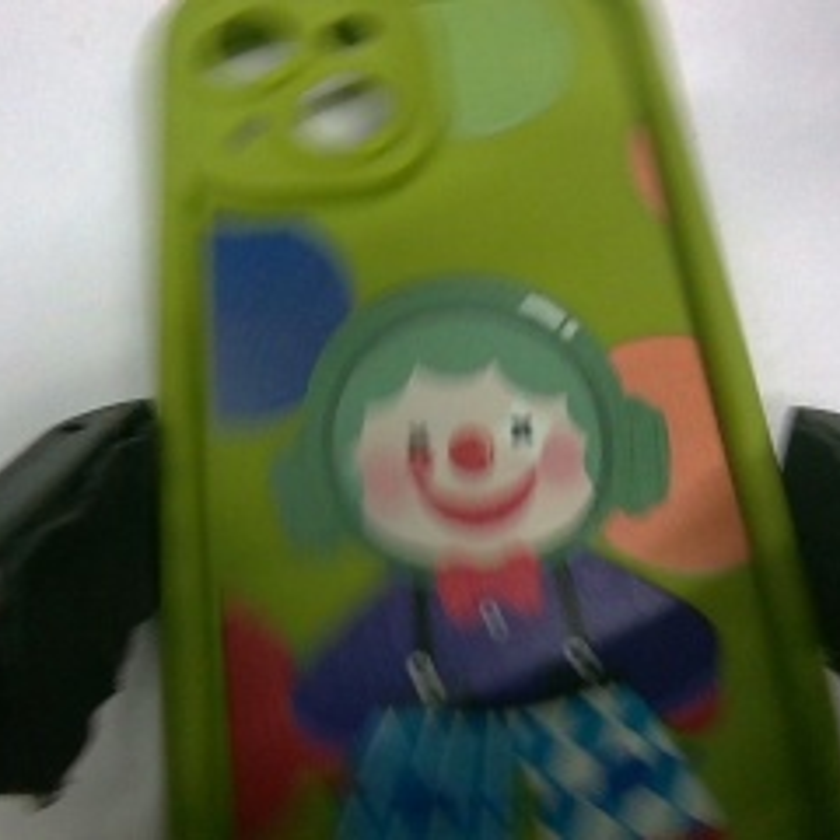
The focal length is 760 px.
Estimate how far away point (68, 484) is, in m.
0.071
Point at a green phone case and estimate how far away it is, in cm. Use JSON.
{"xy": [491, 649], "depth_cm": 7.9}
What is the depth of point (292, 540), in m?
0.083
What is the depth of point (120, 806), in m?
0.087
